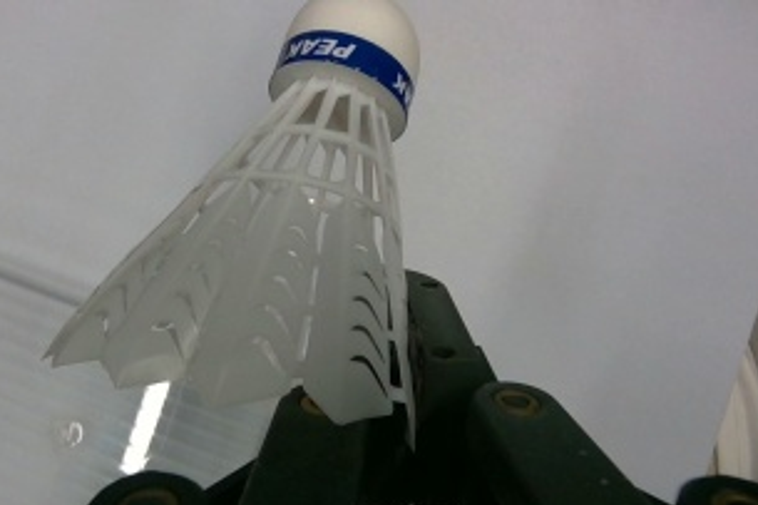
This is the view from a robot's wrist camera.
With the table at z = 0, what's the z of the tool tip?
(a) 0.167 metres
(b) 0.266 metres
(a) 0.167 metres
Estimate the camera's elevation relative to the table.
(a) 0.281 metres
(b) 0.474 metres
(a) 0.281 metres
